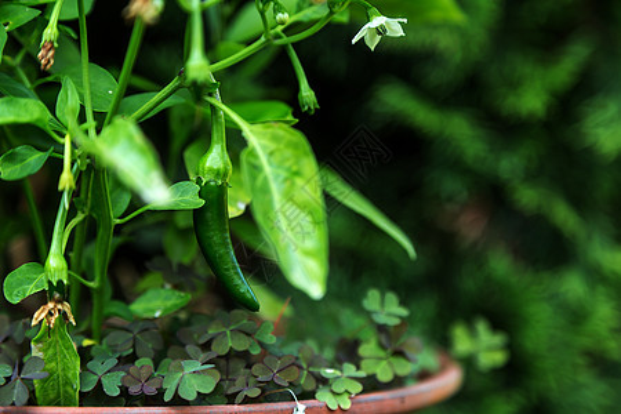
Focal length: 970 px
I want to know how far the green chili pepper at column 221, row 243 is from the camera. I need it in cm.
35.7 centimetres.
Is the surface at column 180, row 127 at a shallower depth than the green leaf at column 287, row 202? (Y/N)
N.
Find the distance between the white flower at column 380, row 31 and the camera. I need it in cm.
36.6 centimetres.
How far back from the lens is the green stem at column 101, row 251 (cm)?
37.4 centimetres.
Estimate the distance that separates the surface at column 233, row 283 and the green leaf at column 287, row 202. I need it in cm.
4.1 centimetres.
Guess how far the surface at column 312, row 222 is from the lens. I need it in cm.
33.7 centimetres.
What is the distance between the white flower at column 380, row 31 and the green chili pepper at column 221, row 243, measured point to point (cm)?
10.0 centimetres.
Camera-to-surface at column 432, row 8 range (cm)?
50.0 centimetres.
